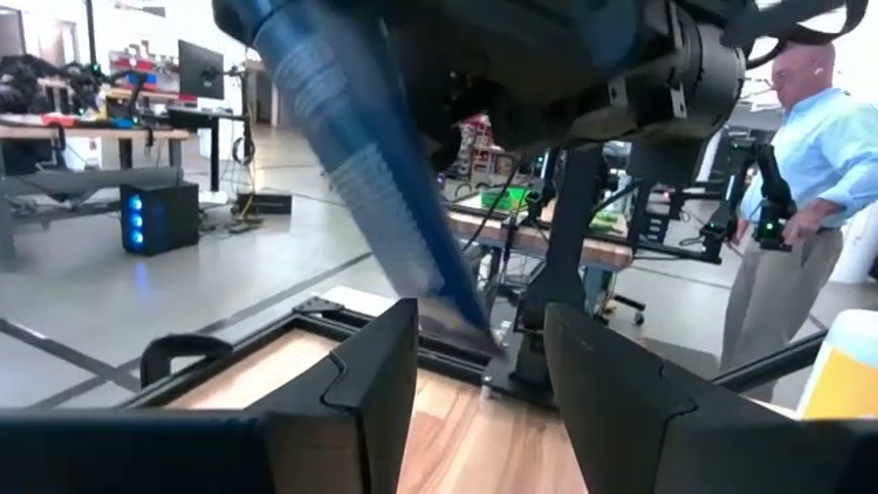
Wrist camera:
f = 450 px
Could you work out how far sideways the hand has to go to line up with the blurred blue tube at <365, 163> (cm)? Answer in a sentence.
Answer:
The horizontal offset in the image from the tool tip to the blurred blue tube at <365, 163> is 2.6cm to the left.
